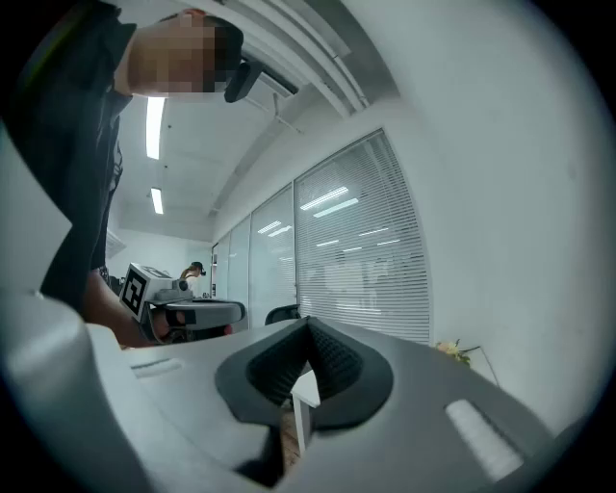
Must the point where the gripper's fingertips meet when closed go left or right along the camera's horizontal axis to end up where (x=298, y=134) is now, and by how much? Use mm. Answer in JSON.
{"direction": "left", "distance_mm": 116}

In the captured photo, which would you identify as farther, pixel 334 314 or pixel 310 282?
pixel 310 282

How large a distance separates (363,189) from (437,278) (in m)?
0.803

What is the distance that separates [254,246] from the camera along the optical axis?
214.1 cm

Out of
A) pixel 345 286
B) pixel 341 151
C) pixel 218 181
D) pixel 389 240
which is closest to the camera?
pixel 389 240

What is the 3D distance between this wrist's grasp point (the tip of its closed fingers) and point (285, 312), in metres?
0.994

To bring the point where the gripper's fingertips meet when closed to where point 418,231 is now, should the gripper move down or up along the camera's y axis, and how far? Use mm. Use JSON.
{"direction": "up", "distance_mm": 136}

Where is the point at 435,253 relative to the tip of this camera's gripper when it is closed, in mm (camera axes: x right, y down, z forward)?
(746, -3, 573)

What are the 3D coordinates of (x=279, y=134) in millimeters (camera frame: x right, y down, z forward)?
(-471, -1862, 2071)

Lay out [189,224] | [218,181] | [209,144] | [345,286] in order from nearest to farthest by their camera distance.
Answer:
1. [345,286]
2. [209,144]
3. [218,181]
4. [189,224]

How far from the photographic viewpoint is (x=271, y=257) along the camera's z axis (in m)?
1.776

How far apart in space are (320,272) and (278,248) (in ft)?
2.236

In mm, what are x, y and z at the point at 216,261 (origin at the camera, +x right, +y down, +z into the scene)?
(-2731, 487, 3905)

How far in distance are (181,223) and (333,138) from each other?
4.797m

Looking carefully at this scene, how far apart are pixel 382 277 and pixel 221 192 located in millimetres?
3910

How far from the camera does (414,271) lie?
75.0 cm

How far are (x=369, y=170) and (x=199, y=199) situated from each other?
4145 millimetres

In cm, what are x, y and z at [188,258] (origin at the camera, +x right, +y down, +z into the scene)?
(-360.7, 40.5, 365.6)

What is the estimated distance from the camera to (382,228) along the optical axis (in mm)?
920

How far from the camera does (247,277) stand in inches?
86.31

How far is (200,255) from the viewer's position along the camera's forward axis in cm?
391.2

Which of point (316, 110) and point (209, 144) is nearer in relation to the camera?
point (316, 110)

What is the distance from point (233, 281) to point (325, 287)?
220.8 cm

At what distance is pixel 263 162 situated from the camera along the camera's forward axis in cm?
235.0

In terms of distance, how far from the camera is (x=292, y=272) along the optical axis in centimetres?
147.4

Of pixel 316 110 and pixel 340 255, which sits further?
pixel 316 110

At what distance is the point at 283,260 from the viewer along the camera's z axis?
159.8cm
